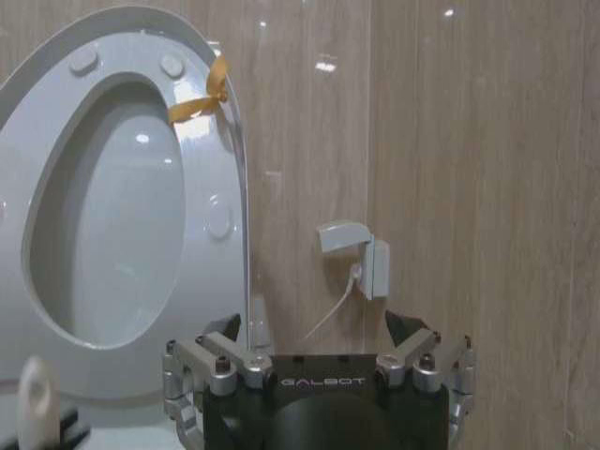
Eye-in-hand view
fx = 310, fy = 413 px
| more distant: the spot at pixel column 255, row 71 or the spot at pixel column 63, row 164 | the spot at pixel column 255, row 71 |
| camera-nearest of the spot at pixel column 22, row 112 and the spot at pixel column 561, row 323 | the spot at pixel column 561, row 323 |
| the spot at pixel column 574, row 257 observed depth | 10.7 inches |
| the spot at pixel column 211, row 276 depth value | 15.6 inches |
| the spot at pixel column 242, row 278 observed depth | 15.7 inches |
| spatial distance the spot at pixel column 242, row 278 to the spot at pixel column 574, row 257 | 13.9 inches |
